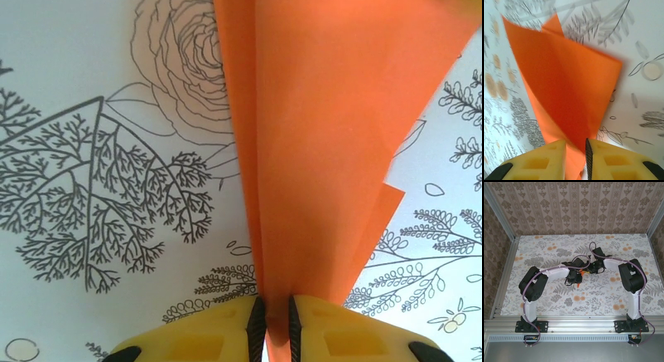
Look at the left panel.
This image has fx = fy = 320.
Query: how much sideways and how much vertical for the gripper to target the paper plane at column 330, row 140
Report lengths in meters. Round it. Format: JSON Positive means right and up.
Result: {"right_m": 0.01, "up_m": 0.05}
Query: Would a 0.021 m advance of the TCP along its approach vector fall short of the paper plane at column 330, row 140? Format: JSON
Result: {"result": false}
